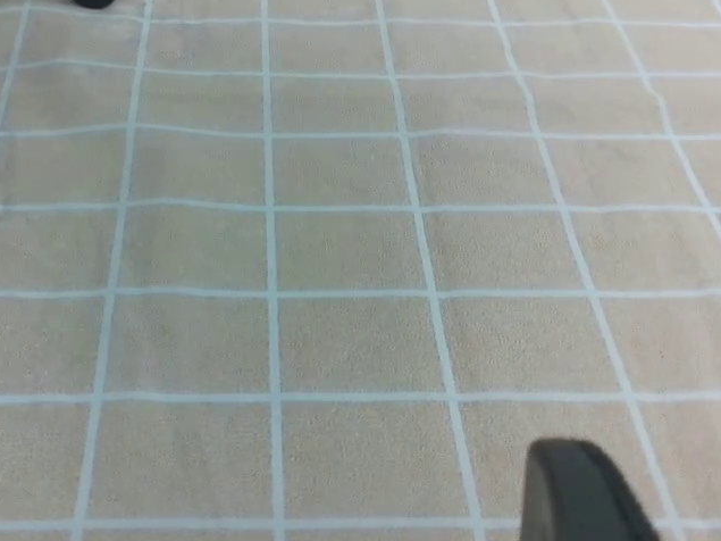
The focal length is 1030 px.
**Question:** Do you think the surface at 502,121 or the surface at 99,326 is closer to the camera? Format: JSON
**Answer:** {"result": "surface at 99,326"}

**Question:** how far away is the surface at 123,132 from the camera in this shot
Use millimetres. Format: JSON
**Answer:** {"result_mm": 384}

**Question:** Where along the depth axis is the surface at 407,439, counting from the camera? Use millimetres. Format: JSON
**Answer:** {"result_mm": 284}

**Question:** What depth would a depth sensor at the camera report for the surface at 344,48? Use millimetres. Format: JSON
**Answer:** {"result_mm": 435}

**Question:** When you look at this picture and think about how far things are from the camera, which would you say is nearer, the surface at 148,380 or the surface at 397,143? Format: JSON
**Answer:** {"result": "surface at 148,380"}

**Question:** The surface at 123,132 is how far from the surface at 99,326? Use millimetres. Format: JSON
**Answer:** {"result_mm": 103}

